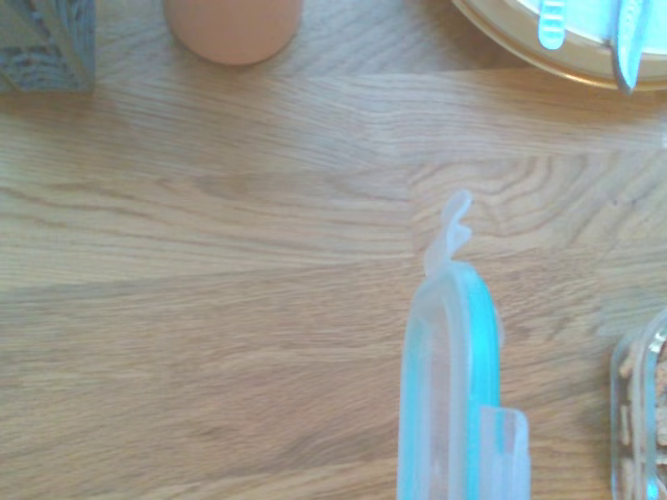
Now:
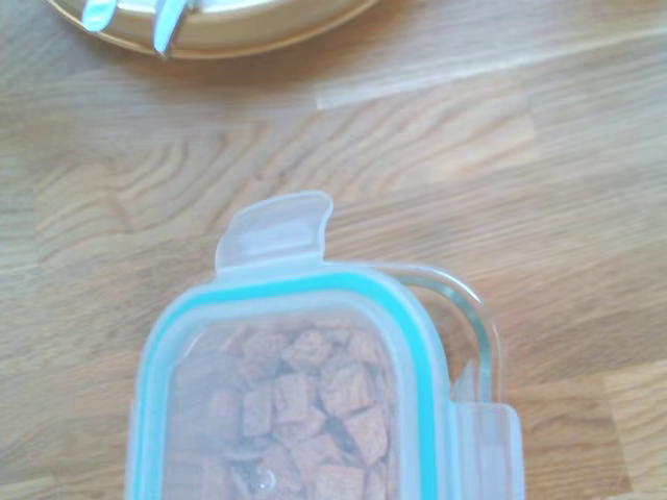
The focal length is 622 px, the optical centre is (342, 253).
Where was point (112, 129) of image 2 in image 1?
[482, 134]
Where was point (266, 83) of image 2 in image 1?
[620, 115]
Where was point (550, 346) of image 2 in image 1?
out of view
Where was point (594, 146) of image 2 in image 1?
out of view
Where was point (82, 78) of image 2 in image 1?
[453, 77]
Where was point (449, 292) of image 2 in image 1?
out of view
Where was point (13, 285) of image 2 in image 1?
[390, 271]
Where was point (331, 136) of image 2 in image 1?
out of view
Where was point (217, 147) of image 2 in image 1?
[578, 167]
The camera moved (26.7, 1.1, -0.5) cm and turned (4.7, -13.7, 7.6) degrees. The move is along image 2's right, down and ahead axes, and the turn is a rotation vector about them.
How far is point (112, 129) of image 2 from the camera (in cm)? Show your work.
Same point in image 1: (482, 134)
Lens distortion: small
Corrected for the turn = (482, 134) rotated by (-4.7, 13.7, -7.6) degrees = (631, 150)
Shift in x = 631 − 112 = 519 px
Pixels from centre = 631 − 342 = 289 px
Depth = (focal length × move right − pixels from centre × move ahead) / shift = (622 × 26.7 − 289 × (-0.5)) / 519 = (16607.4 − (-144.5)) / 519 = 16751.9 / 519 = 32.3 cm
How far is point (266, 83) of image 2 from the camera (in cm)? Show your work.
Same point in image 1: (620, 115)
Lens distortion: small
Corrected for the turn = (620, 115) rotated by (-4.7, 13.7, -7.6) degrees = (794, 101)
Shift in x = 794 − 266 = 528 px
Pixels from centre = 794 − 342 = 452 px
Depth = (focal length × move right − pixels from centre × move ahead) / shift = (622 × 26.7 − 452 × (-0.5)) / 528 = (16607.4 − (-226)) / 528 = 16833.4 / 528 = 31.9 cm
